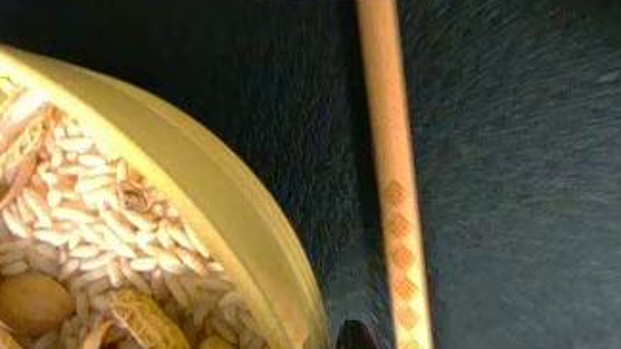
Q1. Please report the distance between the lens and pixel (16, 0).
A1. It's roughly 13.8cm from the lens.

Q2. Tell me how far into the scene pixel (420, 0) sits, measured from the camera.
A2. It's roughly 12.9cm from the lens.

Q3. Could you estimate how far pixel (428, 225) is from the camera?
A3. 14.1cm from the camera.

Q4. Estimate how far from the lens pixel (579, 292) is.
A4. 14.1cm.

Q5. Camera distance of pixel (161, 242)?
A5. Somewhere near 12.3cm.

Q6. Depth to pixel (434, 46), please.
A6. About 13.1cm from the camera.

Q7. What's the distance from my viewpoint to pixel (52, 307)?
A7. Close to 12.7cm.

Q8. What's the straight distance from pixel (579, 292) over to pixel (16, 0)?
A8. Roughly 14.3cm in a straight line.

